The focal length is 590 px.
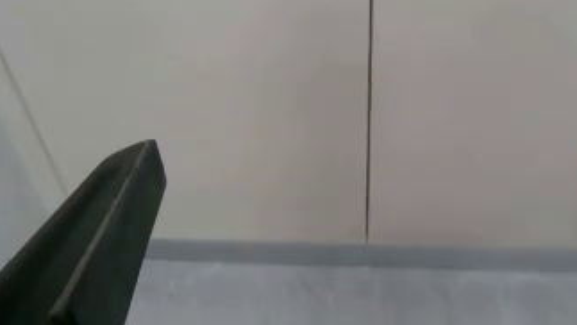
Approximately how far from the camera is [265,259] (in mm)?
997

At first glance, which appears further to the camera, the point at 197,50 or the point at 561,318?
the point at 561,318

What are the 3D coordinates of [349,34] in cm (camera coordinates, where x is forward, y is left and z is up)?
(60.8, -6.4, 13.3)

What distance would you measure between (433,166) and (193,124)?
0.301 meters

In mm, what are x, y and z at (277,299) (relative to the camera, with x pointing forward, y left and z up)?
(952, 16, -223)

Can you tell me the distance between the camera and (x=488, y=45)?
596mm

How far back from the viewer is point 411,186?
0.755m

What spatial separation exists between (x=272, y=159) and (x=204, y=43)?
0.590 feet

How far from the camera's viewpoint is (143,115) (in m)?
0.719

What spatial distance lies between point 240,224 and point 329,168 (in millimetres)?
175

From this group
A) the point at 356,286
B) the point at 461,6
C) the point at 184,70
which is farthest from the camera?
the point at 356,286

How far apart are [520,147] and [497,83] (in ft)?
0.343

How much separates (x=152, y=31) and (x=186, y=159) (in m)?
0.188

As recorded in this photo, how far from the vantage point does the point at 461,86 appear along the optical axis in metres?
0.636

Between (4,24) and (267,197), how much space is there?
1.204ft

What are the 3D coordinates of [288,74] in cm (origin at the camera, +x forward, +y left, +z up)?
(65.2, -0.1, 9.8)

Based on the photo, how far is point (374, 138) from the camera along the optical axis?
705 millimetres

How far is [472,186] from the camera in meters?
0.742

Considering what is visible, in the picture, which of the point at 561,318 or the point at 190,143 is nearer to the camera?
the point at 190,143

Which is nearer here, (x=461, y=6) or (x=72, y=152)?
(x=461, y=6)

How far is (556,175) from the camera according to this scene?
28.03 inches

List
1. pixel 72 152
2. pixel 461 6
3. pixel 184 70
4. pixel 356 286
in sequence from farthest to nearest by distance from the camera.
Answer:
pixel 356 286 > pixel 72 152 > pixel 184 70 > pixel 461 6

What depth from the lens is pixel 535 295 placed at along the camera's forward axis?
0.903 metres
